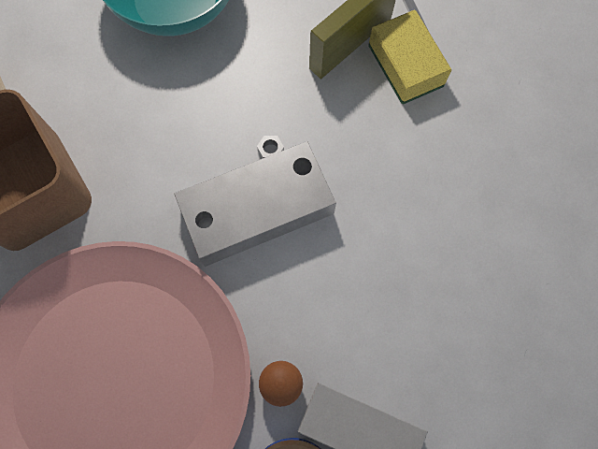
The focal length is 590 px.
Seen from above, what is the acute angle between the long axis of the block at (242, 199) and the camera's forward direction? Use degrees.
66 degrees
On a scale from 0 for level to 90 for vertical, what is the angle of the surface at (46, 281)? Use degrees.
31 degrees
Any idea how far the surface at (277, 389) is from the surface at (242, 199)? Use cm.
19.0cm
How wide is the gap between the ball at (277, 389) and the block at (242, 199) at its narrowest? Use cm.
12.0cm
